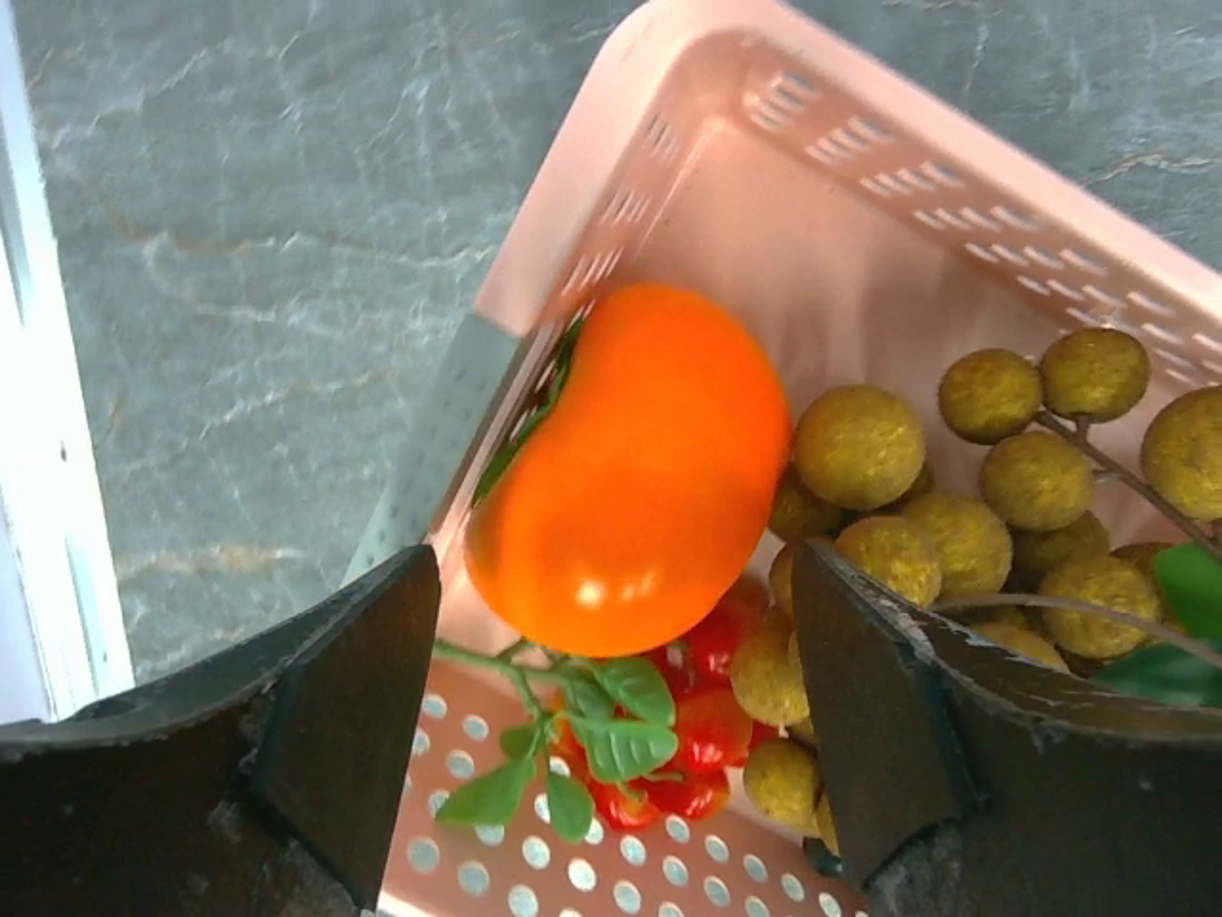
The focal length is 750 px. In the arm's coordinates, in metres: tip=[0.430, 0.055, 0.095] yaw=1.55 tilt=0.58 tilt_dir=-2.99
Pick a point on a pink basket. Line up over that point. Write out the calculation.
Pink basket: pixel (745, 161)
Where the gripper would land: (611, 550)
Error right in the image ≈ 0.027 m
Error up in the image ≈ 0.078 m
Image right, in the arm's axes = (cos(yaw), sin(yaw)) = (cos(1.55), sin(1.55)) = (0.021, 1.000)
Image up, in the arm's axes = (-sin(yaw), cos(yaw)) = (-1.000, 0.021)
Move = error right * image right + error up * image up = 0.027 * (0.021, 1.000) + 0.078 * (-1.000, 0.021) = (-0.077, 0.029) m
Target = tip + move = (0.430, 0.055) + (-0.077, 0.029) = (0.353, 0.084) m
Length of the move = sqrt((-0.077)^2 + 0.029^2) = 0.082 m
Already lined up (within 0.02 m)? 0.082 >= 0.02, so no
